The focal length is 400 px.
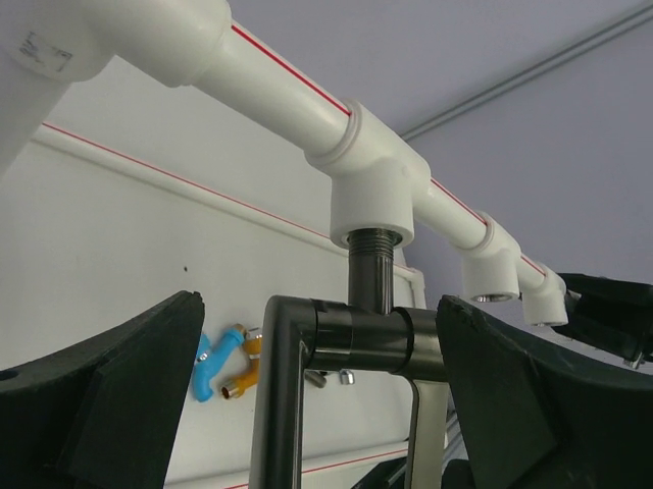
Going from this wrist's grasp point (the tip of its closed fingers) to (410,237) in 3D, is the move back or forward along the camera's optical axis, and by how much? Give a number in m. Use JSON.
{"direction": "forward", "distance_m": 0.033}

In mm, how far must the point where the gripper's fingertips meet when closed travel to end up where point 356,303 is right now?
25

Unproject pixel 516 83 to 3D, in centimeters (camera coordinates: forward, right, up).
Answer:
(90.1, 43.0, 37.2)

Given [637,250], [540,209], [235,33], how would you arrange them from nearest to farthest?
[235,33] → [637,250] → [540,209]

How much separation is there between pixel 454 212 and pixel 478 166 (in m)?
0.809

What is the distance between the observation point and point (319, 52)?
0.675 m

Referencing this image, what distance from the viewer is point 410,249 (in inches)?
41.52

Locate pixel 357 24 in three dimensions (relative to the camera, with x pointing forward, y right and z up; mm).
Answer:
(629, 47, 351)

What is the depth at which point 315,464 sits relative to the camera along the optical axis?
603 millimetres

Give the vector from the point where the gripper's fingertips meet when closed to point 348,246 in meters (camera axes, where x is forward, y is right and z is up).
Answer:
(0.035, 0.013, 0.019)

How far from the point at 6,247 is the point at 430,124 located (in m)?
0.922

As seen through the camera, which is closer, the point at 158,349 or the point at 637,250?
the point at 158,349

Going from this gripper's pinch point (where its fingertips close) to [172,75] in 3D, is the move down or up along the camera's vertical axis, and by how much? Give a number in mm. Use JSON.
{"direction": "up", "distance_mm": 76}

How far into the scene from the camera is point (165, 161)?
0.560 metres

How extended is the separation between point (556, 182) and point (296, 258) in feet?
1.970

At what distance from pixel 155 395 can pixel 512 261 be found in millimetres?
257

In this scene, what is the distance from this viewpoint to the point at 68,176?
1.486 ft

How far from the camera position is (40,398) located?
63 millimetres

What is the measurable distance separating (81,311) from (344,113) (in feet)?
1.279

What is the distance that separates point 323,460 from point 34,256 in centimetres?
48.6

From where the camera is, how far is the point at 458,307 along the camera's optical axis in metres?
0.122

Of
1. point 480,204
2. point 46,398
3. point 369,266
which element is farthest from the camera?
point 480,204

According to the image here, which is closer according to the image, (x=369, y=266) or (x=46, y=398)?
(x=46, y=398)

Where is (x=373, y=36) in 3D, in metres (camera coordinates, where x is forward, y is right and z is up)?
(0.667, 0.078, 0.354)

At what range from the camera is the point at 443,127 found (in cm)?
102.6

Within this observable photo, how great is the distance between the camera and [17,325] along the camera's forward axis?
37.7 cm
